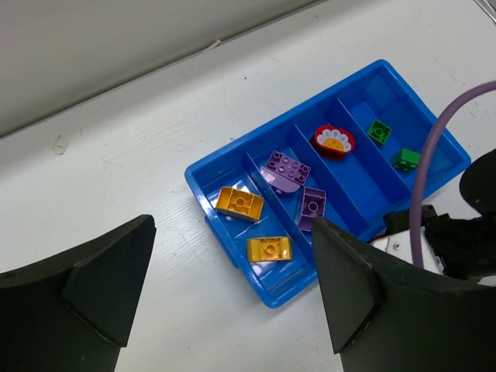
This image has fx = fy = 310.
the purple rectangular brick seen at 290,168 distance along gripper axis = 23.0 centimetres
the purple rectangular brick seen at 290,168 lateral position vs fingertips = 7.5 centimetres to the right
